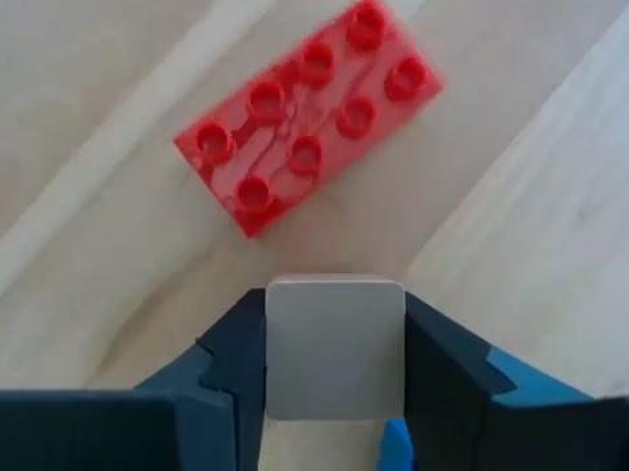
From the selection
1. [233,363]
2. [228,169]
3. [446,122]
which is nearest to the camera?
[233,363]

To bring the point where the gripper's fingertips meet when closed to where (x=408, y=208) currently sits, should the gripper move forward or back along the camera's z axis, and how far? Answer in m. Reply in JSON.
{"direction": "forward", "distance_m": 0.023}

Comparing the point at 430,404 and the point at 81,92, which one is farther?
the point at 81,92

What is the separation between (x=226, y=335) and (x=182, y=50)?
9.2 centimetres

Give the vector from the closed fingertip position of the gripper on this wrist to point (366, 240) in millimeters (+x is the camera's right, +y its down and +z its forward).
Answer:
(11, -19, 21)

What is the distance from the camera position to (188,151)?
10.7cm

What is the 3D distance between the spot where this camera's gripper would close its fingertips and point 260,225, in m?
0.029

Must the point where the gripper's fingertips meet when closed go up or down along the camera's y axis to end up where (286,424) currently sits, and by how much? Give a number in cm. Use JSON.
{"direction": "down", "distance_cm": 3.6}

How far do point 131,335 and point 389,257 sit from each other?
0.264 ft

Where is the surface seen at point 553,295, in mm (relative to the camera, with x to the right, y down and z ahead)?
(76, 19, 137)

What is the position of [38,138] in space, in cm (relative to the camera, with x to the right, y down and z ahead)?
(-8.1, -2.9, 12.0)

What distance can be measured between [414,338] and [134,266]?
8.2cm

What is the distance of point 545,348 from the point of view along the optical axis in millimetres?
136

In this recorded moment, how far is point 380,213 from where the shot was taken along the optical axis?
13.1 centimetres

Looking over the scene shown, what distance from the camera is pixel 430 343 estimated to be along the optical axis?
0.079m

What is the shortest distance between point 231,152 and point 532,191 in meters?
0.096

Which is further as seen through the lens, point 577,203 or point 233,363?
point 577,203

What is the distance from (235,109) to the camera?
107 mm

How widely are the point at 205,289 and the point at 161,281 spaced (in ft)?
0.042

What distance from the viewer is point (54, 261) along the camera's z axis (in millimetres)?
119

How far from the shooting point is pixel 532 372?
67 mm

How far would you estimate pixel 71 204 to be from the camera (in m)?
0.120

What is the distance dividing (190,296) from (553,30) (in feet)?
0.469

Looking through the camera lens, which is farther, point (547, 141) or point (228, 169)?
point (547, 141)

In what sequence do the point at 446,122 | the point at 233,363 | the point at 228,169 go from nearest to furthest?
1. the point at 233,363
2. the point at 228,169
3. the point at 446,122

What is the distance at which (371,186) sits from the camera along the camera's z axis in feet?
0.430

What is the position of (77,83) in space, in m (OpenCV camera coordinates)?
(-0.070, -0.045, 0.122)
